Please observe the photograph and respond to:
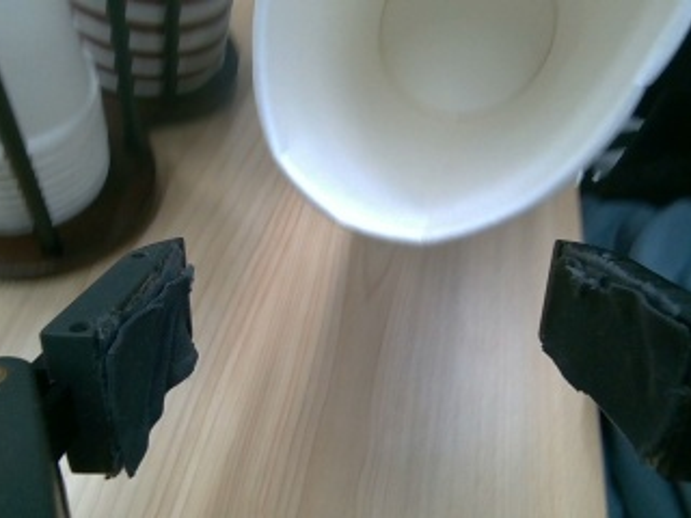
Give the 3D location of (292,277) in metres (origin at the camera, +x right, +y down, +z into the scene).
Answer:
(-0.026, 0.009, 0.225)

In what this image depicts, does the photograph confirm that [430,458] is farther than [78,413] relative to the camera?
Yes

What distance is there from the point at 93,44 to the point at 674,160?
1.232ft

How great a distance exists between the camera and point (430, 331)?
0.23 m

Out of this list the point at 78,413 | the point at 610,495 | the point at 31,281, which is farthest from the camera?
the point at 610,495

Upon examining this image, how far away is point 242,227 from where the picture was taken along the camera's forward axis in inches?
9.08

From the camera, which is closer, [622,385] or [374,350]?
[622,385]

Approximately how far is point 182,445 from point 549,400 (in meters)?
0.17

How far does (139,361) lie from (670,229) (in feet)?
1.09

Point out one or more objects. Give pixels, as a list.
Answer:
- cup [465,106]

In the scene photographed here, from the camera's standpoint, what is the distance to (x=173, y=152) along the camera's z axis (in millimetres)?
241

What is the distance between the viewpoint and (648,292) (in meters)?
0.08

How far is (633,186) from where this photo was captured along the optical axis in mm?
349

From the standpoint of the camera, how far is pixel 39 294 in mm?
184

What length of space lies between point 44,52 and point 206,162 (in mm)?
105

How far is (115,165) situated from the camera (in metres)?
0.21

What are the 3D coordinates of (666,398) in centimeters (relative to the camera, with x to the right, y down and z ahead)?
(4.7, 2.0, 7.0)

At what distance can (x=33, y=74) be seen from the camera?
14.1cm
